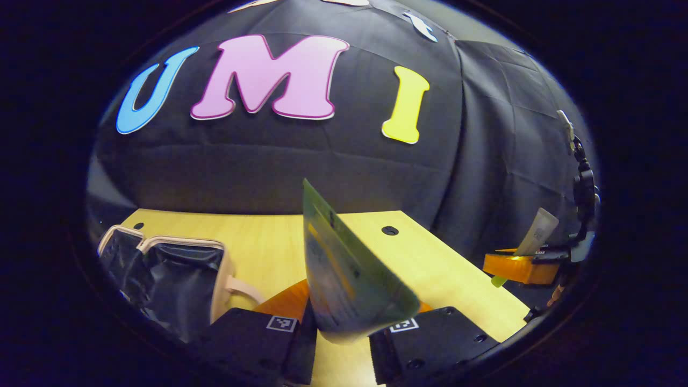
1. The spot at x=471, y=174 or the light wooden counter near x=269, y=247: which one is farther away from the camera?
The spot at x=471, y=174.
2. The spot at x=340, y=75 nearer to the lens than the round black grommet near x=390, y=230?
Yes.
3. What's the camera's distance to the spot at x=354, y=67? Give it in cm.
32.9 centimetres.
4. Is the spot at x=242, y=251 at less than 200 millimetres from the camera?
No.
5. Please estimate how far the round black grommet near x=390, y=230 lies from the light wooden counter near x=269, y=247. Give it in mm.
349 millimetres.
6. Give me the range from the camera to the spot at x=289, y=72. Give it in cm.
28.9 centimetres.
